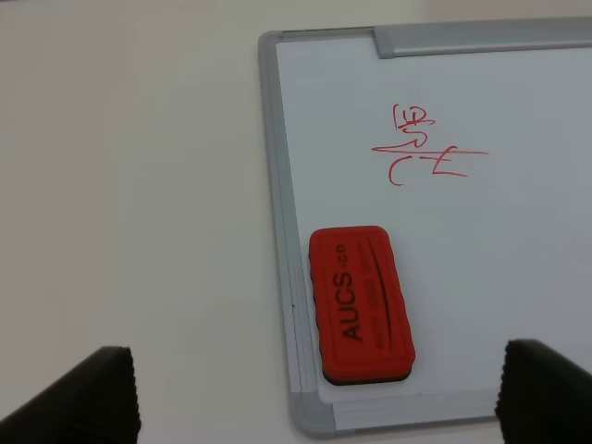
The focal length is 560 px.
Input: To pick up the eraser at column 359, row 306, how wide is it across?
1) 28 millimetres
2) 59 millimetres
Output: 2)
